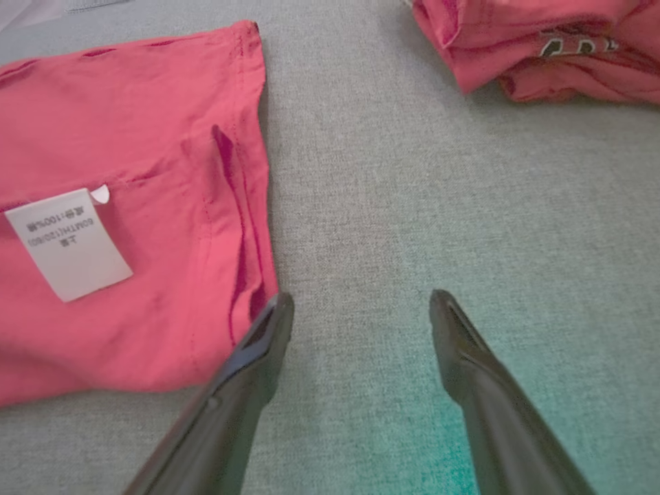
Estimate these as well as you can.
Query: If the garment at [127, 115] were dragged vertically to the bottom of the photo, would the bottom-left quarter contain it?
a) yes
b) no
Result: a
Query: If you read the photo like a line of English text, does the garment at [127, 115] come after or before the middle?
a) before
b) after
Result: a
